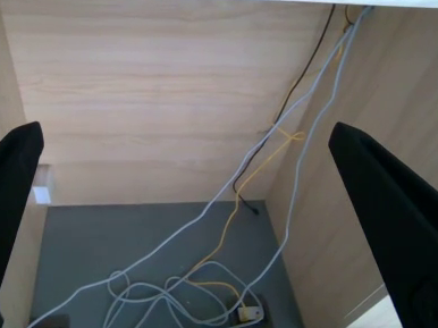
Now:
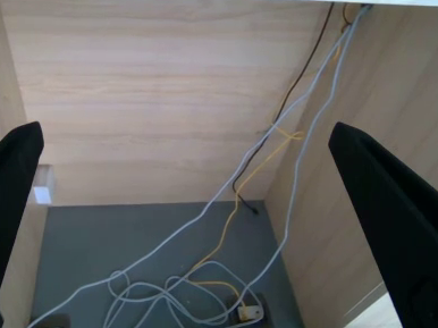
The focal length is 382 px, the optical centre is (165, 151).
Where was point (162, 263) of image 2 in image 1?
[162, 264]
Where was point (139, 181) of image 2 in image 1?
[139, 181]
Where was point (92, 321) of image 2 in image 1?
[92, 322]
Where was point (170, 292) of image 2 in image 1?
[170, 292]
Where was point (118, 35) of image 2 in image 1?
[118, 35]
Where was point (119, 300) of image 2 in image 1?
[119, 300]
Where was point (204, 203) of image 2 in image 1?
[205, 203]
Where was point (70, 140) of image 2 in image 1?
[70, 140]
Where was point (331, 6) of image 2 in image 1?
[333, 6]
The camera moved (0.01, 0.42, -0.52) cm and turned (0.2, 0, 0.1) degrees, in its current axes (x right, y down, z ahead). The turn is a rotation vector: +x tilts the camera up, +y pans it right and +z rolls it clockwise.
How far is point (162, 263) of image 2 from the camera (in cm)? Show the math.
Match in image 1: (162, 264)
Lens distortion: small
Corrected for the turn = (162, 264) rotated by (-0.2, 0, -0.1) degrees = (162, 265)
Parallax in y = 265 - 263 = 2 px, too small to triangulate
Depth ≈ 110.5 cm
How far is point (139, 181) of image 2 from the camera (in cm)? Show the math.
Match in image 1: (139, 181)
Lens distortion: small
Corrected for the turn = (139, 181) rotated by (-0.2, 0, -0.1) degrees = (139, 182)
Parallax in y = 182 - 181 = 1 px, too small to triangulate
Depth ≈ 114.0 cm
